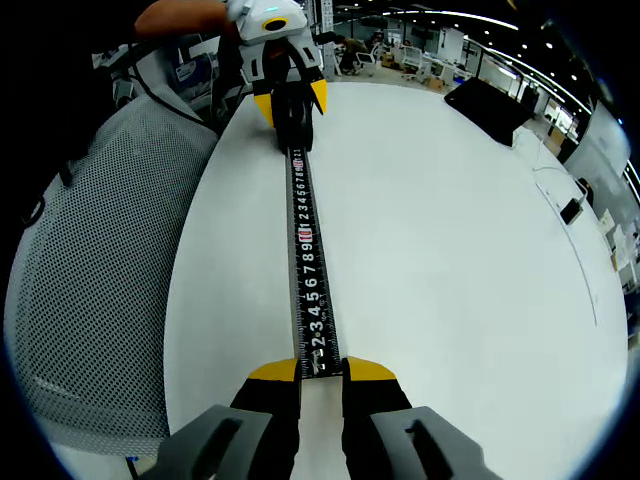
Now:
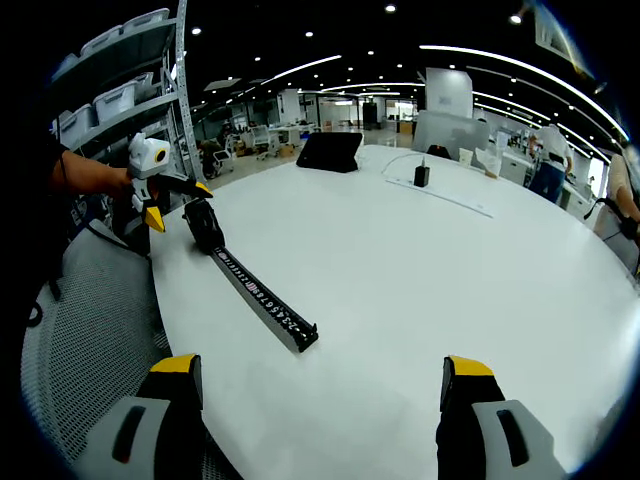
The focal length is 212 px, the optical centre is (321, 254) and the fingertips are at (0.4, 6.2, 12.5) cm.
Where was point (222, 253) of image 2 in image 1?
[299, 160]
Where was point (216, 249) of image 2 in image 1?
[295, 151]
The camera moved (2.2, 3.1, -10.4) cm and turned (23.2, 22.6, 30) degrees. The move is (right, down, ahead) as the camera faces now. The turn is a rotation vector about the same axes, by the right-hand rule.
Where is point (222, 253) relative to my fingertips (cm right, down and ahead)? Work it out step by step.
Match in image 1: (299, 160)
Lens distortion: too large to triangulate
Depth: about 30.6 cm
Right of the camera: about -15.5 cm
Down from the camera: about -0.1 cm
From the fingertips = (right, down, depth) - fingertips = (-15.5, -0.1, 30.6) - (0.4, 6.2, 12.5) = (-15.9, -6.3, 18.1) cm
Between the fingers? no
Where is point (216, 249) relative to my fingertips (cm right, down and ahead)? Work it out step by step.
Match in image 1: (295, 151)
Lens distortion: too large to triangulate
Depth: about 31.6 cm
Right of the camera: about -17.2 cm
Down from the camera: about -0.7 cm
From the fingertips = (right, down, depth) - fingertips = (-17.2, -0.7, 31.6) - (0.4, 6.2, 12.5) = (-17.6, -6.9, 19.1) cm
Between the fingers? no
